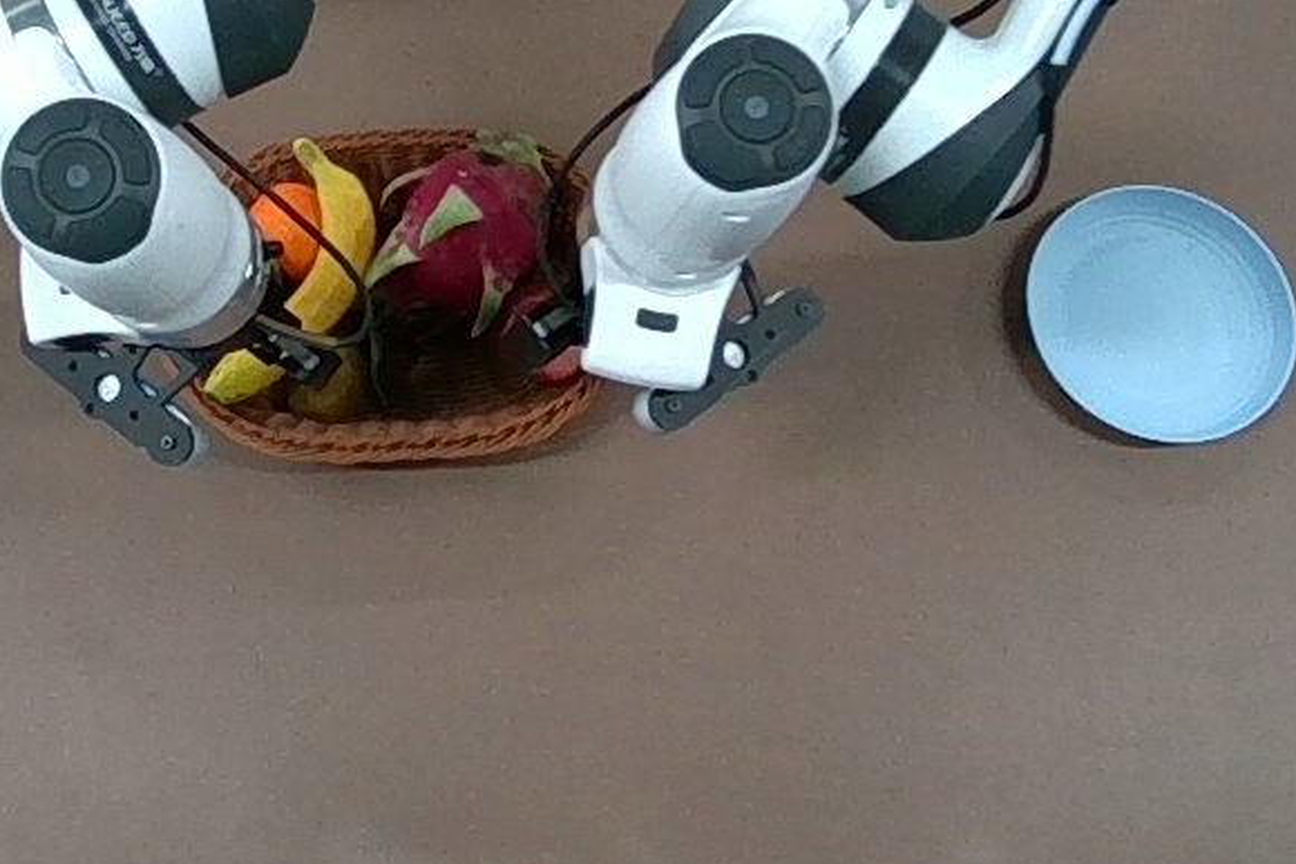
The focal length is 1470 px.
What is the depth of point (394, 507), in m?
1.067
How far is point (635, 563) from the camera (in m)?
1.051
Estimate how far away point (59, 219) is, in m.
0.616
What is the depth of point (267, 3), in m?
0.678
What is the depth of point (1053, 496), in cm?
106.2
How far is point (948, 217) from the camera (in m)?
0.690
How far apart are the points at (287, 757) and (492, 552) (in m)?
0.198
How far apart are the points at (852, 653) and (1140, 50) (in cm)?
54.4
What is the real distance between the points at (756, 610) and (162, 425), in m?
0.473
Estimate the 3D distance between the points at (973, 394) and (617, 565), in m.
0.295
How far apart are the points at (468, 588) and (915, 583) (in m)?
0.316
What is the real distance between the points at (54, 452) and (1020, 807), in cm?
72.0
